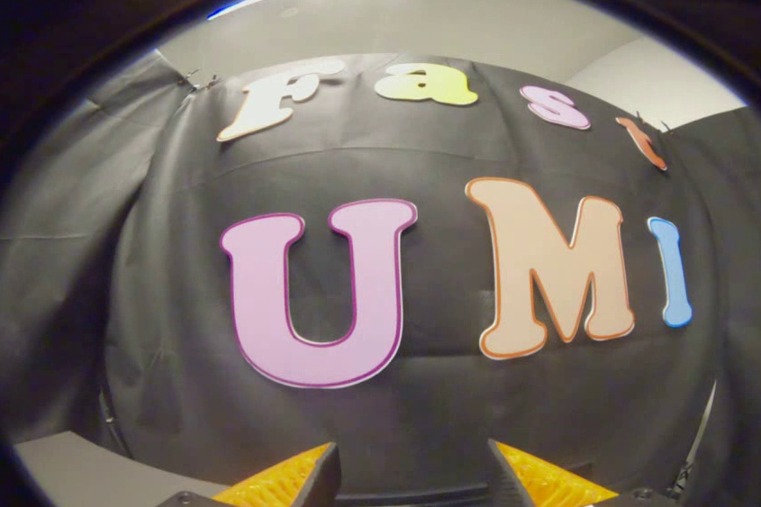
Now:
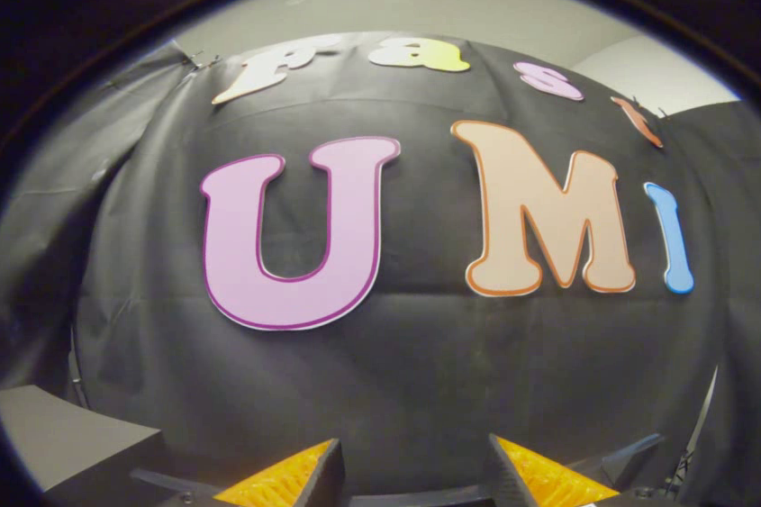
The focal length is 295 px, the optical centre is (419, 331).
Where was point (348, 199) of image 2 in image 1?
[370, 266]
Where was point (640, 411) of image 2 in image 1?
[637, 438]
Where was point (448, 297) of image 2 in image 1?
[464, 358]
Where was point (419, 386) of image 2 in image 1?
[439, 432]
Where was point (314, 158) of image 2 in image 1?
[334, 221]
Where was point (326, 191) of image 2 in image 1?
[348, 257]
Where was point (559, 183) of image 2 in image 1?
[566, 238]
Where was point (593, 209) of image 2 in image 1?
[598, 260]
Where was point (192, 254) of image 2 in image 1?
[220, 312]
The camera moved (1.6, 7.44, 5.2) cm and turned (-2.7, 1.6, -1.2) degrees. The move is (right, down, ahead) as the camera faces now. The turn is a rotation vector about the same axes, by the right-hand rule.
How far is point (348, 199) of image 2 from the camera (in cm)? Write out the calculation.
In image 1: (370, 266)
Lens distortion: too large to triangulate
Estimated depth ≈ 34.7 cm
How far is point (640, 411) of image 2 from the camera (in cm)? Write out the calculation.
In image 1: (637, 438)
Lens distortion: too large to triangulate
Estimated depth ≈ 45.4 cm
